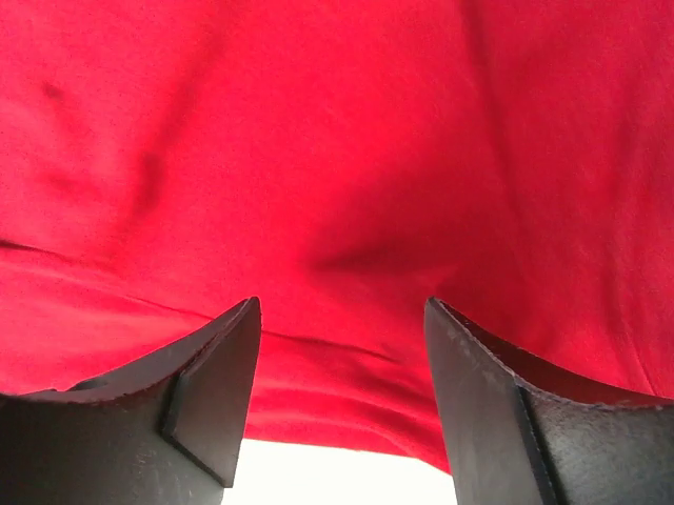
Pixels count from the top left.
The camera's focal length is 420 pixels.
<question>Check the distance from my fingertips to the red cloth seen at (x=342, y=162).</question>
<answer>~5.1 cm.</answer>
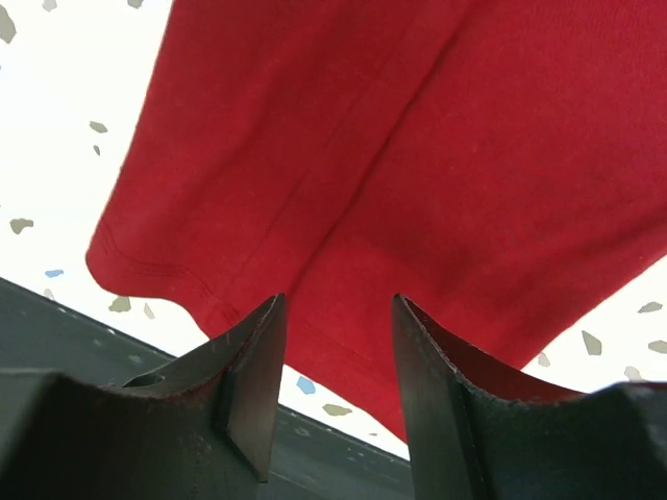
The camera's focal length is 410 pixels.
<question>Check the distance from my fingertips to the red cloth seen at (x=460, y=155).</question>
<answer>~8.3 cm.</answer>
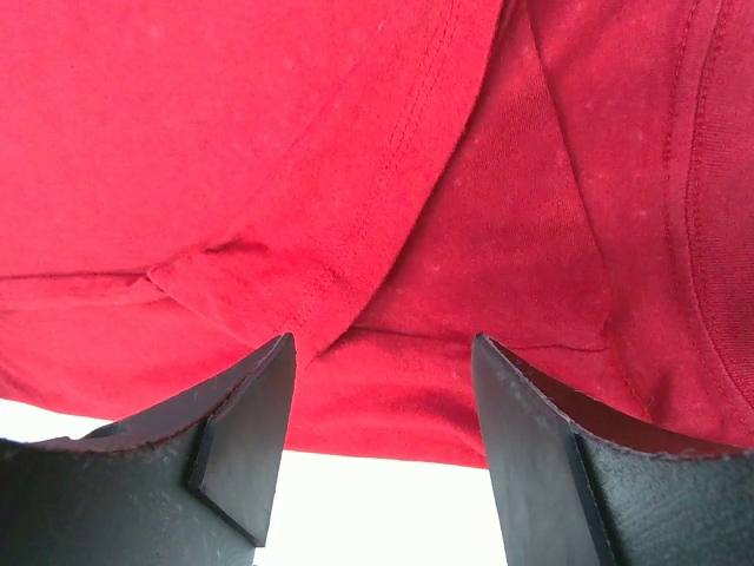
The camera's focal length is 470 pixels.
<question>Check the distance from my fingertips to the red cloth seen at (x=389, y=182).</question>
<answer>~6.4 cm.</answer>
